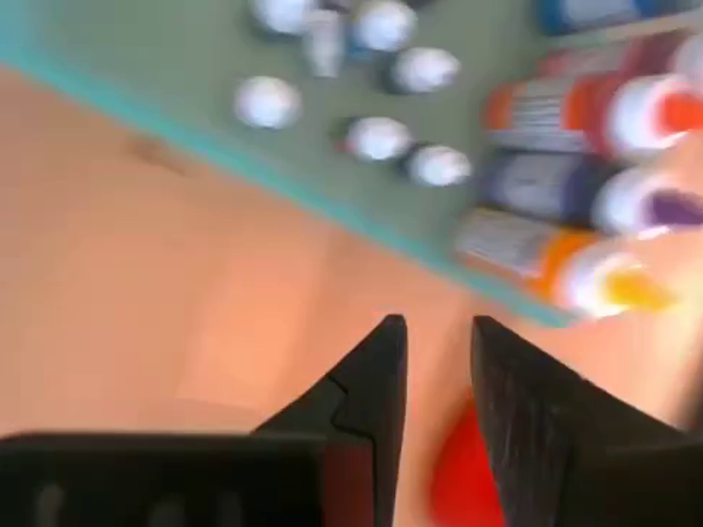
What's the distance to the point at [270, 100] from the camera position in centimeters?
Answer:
about 20 centimeters
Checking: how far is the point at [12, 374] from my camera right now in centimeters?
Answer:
about 20 centimeters
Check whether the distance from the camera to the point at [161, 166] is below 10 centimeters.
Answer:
no
